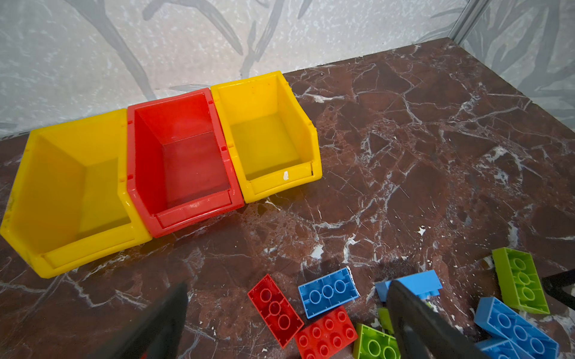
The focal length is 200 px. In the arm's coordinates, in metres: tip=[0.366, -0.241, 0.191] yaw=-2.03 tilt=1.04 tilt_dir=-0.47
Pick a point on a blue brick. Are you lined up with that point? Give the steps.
Blue brick: at (324, 293)
Going straight down, the gripper lands at: (281, 308)
Gap right in the image ~ 0.050 m
Gap up in the image ~ 0.014 m
Image right, in the arm's axes = (cos(yaw), sin(yaw)) = (cos(-2.03), sin(-2.03)) = (-0.443, -0.896)
Image up, in the arm's axes = (-sin(yaw), cos(yaw)) = (0.896, -0.443)
Move = gap right * image right + gap up * image up = 0.050 * (-0.443, -0.896) + 0.014 * (0.896, -0.443) = (-0.010, -0.051) m
New position = tip + move = (0.366, -0.241) + (-0.010, -0.051) = (0.356, -0.292) m
Distance to move = sqrt((-0.010)**2 + (-0.051)**2) = 0.052 m
Lined up (within 0.02 m)? 0.052 >= 0.02, so no
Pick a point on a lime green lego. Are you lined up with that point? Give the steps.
Lime green lego: at (522, 290)
Going straight down, the gripper lands at: (281, 308)
Gap right in the image ~ 0.286 m
Gap up in the image ~ 0.014 m
Image right, in the arm's axes = (cos(yaw), sin(yaw)) = (cos(-2.03), sin(-2.03)) = (-0.443, -0.896)
Image up, in the arm's axes = (-sin(yaw), cos(yaw)) = (0.896, -0.443)
Move = gap right * image right + gap up * image up = 0.286 * (-0.443, -0.896) + 0.014 * (0.896, -0.443) = (-0.114, -0.262) m
New position = tip + move = (0.366, -0.241) + (-0.114, -0.262) = (0.252, -0.503) m
Distance to move = sqrt((-0.114)**2 + (-0.262)**2) = 0.286 m
Lined up (within 0.02 m)? 0.286 >= 0.02, so no
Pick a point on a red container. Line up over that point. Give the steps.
Red container: at (182, 180)
Going straight down, the gripper lands at: (281, 308)
Gap right in the image ~ -0.161 m
Gap up in the image ~ 0.167 m
Image right, in the arm's axes = (cos(yaw), sin(yaw)) = (cos(-2.03), sin(-2.03)) = (-0.443, -0.896)
Image up, in the arm's axes = (-sin(yaw), cos(yaw)) = (0.896, -0.443)
Move = gap right * image right + gap up * image up = -0.161 * (-0.443, -0.896) + 0.167 * (0.896, -0.443) = (0.221, 0.070) m
New position = tip + move = (0.366, -0.241) + (0.221, 0.070) = (0.587, -0.171) m
Distance to move = sqrt(0.221**2 + 0.070**2) = 0.232 m
Lined up before moving (within 0.02 m)? 0.232 >= 0.02, so no
